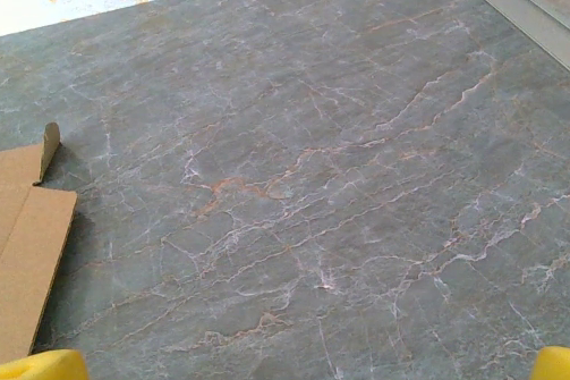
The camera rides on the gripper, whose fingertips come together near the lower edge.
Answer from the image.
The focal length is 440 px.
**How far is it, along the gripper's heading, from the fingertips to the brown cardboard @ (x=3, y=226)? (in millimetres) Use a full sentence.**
The fingertips would draw level with the brown cardboard after a forward move of 133 millimeters.

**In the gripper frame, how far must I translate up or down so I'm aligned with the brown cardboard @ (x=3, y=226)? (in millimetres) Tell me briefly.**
Move 39 millimeters down.

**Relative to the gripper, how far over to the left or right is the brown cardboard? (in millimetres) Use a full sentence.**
Laterally, the brown cardboard lies away from the gripper tips by 159 millimeters left.

